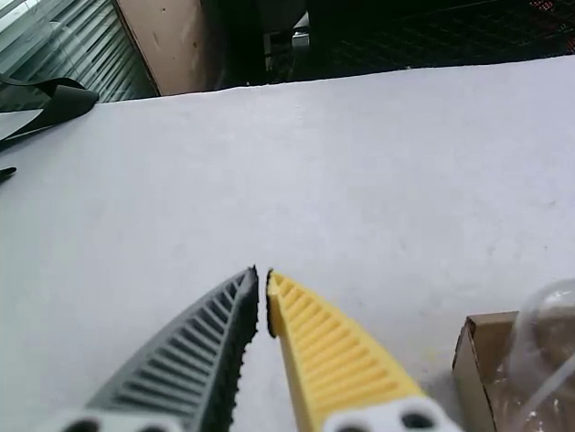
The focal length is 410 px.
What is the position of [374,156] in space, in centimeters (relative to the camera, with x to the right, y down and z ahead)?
(7.0, -4.8, 33.1)

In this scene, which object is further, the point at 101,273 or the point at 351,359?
the point at 101,273

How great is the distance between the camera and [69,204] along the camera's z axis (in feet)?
1.217

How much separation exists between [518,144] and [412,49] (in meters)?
0.410

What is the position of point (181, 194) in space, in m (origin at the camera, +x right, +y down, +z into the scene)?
(-0.090, -0.018, 0.349)

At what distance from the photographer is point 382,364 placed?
90mm

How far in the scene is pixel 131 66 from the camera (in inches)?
40.79

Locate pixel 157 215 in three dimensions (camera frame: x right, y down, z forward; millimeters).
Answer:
(-106, 0, 337)

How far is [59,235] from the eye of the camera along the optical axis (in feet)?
1.128

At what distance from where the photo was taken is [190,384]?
86 millimetres

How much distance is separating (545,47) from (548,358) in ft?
2.201

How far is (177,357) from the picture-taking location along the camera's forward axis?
3.66 inches

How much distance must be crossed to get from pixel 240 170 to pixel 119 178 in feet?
0.391

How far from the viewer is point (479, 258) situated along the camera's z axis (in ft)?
0.813

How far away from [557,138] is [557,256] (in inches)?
4.24

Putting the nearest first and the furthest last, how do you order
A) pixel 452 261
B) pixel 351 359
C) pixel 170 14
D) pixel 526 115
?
pixel 351 359, pixel 452 261, pixel 526 115, pixel 170 14

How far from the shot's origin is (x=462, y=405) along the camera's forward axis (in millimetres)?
194

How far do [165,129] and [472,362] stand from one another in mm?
361

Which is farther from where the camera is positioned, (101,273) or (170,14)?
(170,14)

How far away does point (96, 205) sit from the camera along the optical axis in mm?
362

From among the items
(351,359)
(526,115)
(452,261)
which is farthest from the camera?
(526,115)

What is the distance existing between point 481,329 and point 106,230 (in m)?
0.285
